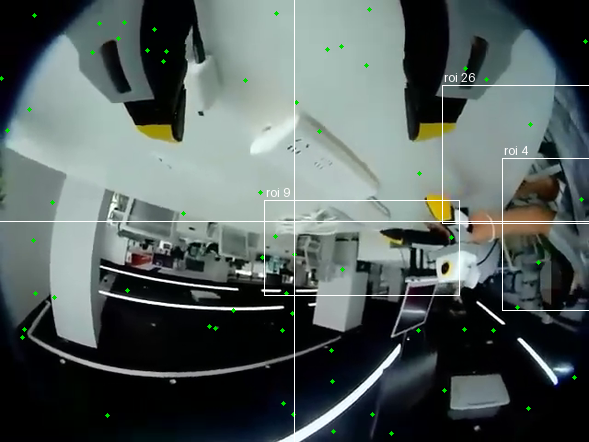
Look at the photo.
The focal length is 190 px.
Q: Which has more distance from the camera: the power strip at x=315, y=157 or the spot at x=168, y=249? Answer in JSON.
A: {"result": "spot at x=168, y=249"}
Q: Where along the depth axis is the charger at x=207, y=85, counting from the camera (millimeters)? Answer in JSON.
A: {"result_mm": 130}
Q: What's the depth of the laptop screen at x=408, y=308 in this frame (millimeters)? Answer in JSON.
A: {"result_mm": 662}
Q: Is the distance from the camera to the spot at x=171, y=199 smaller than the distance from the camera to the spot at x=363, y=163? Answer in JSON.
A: {"result": false}
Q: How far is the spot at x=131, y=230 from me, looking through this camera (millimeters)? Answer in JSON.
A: {"result_mm": 1009}
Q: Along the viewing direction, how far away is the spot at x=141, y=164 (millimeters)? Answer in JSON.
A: {"result_mm": 332}
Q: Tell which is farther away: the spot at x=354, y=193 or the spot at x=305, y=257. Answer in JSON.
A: {"result": "spot at x=305, y=257"}
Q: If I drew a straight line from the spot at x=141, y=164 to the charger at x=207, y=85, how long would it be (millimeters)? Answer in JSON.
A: {"result_mm": 345}
